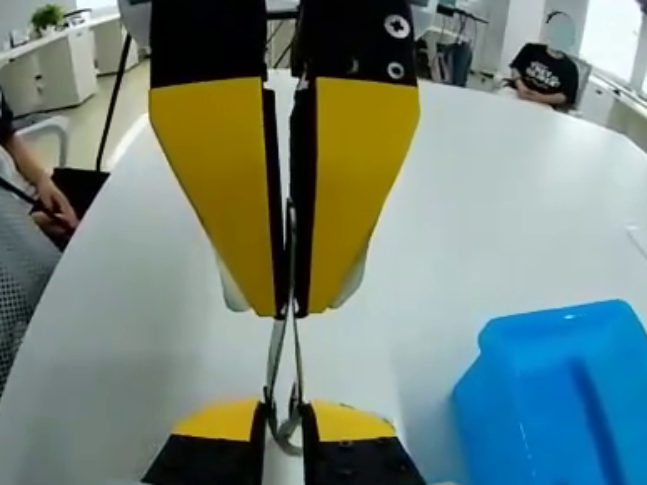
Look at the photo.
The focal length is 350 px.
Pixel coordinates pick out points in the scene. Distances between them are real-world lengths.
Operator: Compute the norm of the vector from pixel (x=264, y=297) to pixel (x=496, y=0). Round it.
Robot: Approx. 481 cm.
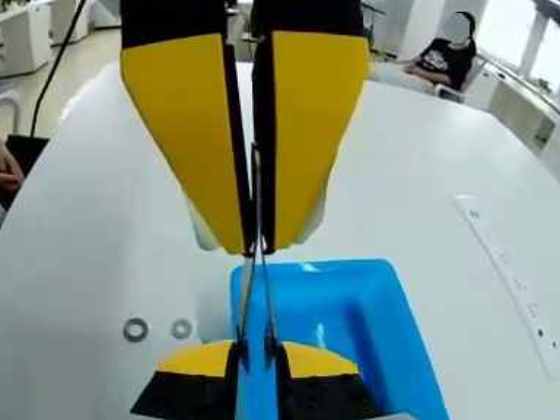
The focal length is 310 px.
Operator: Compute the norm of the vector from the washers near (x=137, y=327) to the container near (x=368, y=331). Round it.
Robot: Approx. 18 cm.
